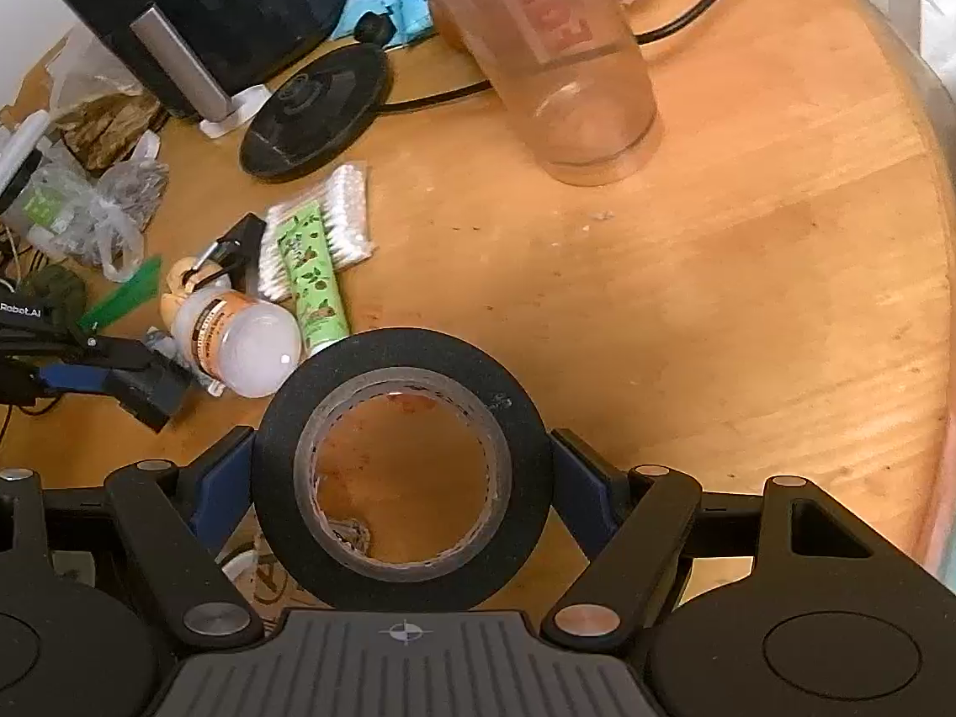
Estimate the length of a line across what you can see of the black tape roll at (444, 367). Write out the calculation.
Physical size ≈ 6.0 cm
Opposite edges: (252, 470), (551, 470)
Apparent size = 551 − 252 = 299 px
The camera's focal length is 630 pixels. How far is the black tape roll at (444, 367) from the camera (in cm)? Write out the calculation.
Distance = focal length × physical size / apparent size = 630 × 6.0 / 299 = 12.6 cm
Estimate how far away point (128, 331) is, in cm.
43.7
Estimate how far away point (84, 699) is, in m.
0.04
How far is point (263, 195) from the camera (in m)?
0.44
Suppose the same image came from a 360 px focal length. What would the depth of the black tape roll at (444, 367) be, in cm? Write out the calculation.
Distance = focal length × physical size / apparent size = 360 × 6.0 / 299 = 7.2 cm
